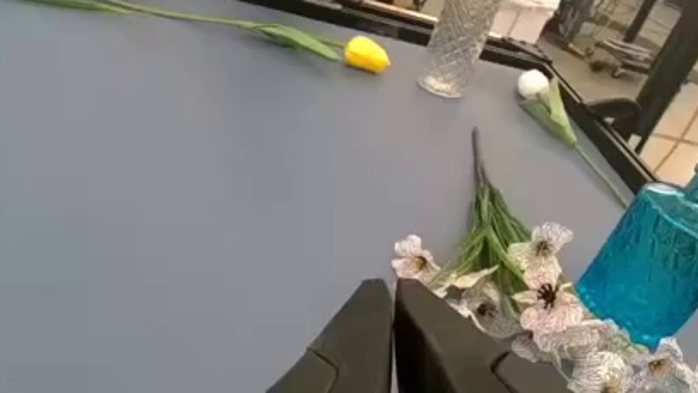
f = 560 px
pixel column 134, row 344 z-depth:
23.2 cm
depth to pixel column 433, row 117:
51.9 cm
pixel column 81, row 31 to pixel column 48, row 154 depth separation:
13.6 cm
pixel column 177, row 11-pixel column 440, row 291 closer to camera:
pixel column 440, row 291
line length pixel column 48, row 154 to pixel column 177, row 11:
27.5 cm
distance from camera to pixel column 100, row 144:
33.7 cm
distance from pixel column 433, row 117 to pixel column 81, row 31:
31.2 cm
